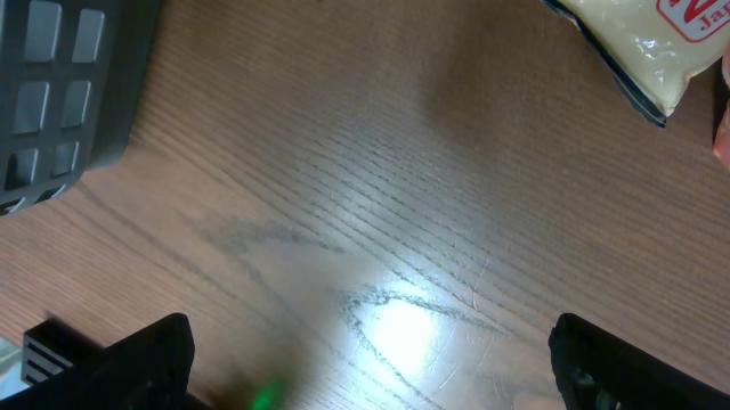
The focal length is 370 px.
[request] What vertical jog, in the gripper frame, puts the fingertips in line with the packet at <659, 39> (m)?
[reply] 0.068 up
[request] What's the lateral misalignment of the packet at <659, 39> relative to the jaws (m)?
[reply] 0.105 right
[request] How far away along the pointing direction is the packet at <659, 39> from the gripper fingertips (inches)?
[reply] 2.9
